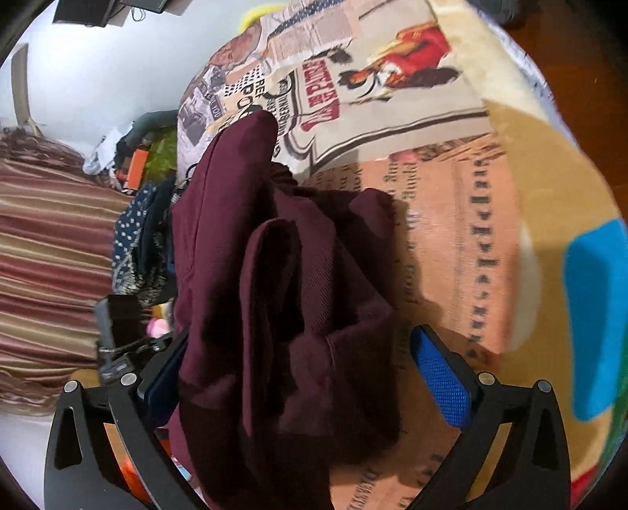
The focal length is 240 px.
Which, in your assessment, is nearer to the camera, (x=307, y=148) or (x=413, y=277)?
(x=413, y=277)

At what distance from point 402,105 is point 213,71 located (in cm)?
58.7

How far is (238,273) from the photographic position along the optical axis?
0.086 m

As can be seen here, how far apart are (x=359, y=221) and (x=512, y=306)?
9.0 cm

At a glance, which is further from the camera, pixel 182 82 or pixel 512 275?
pixel 182 82

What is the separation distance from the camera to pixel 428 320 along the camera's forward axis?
10.4 centimetres

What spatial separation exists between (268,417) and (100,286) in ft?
6.376

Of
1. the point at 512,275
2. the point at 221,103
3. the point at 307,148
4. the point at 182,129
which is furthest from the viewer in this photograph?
the point at 182,129

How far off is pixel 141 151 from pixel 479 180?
5.603ft

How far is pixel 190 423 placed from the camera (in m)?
0.067

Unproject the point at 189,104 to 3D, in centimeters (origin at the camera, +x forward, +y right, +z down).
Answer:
(51.0, -32.5, -43.0)

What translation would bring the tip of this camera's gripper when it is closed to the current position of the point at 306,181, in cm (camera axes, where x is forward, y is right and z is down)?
(4.2, -0.1, -9.4)

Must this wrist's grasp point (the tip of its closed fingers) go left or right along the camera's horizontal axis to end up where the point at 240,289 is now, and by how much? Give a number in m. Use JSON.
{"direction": "left", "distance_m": 0.025}

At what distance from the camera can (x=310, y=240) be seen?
9.3cm

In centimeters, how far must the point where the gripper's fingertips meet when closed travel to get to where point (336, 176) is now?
9.7

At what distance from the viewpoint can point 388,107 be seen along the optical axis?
16.1cm

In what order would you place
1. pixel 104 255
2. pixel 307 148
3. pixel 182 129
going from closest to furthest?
pixel 307 148 → pixel 182 129 → pixel 104 255

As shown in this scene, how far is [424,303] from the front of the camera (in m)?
0.107

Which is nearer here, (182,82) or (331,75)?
(331,75)

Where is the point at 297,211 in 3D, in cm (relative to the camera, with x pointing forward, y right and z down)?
(9.7, -0.4, -2.0)

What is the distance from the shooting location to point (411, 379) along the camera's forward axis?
0.331 feet

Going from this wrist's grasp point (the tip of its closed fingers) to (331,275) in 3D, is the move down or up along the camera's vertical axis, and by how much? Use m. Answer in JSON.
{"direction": "up", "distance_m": 0.031}

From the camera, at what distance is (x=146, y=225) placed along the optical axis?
1.196 ft

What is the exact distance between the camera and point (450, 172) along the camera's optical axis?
0.111 m

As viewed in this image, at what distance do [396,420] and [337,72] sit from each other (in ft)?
1.288

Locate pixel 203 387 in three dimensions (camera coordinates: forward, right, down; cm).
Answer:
(7.3, -3.7, 4.6)

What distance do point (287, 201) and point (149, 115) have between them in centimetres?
175.3
